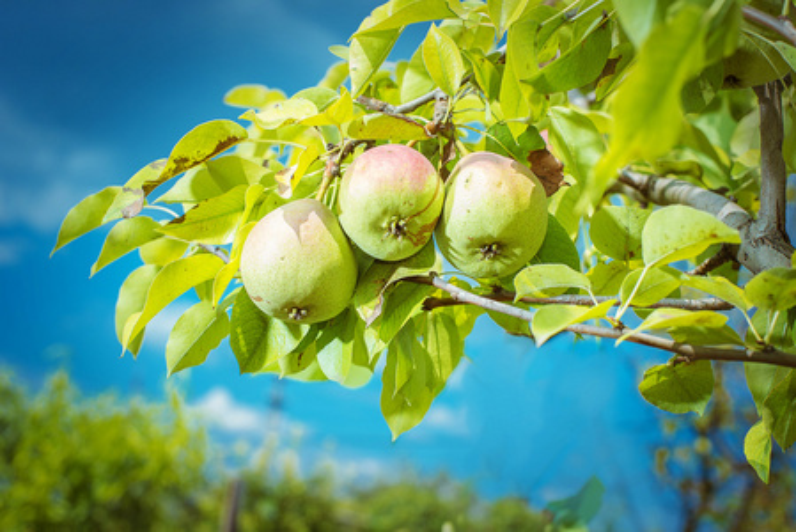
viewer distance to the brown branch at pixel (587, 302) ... 406 mm
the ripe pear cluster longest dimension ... 171 mm
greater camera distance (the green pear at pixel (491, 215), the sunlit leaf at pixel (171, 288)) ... the sunlit leaf
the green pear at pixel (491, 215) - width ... 67 mm
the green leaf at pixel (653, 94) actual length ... 74 mm
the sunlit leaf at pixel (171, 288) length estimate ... 73 mm
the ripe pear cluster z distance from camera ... 404 mm
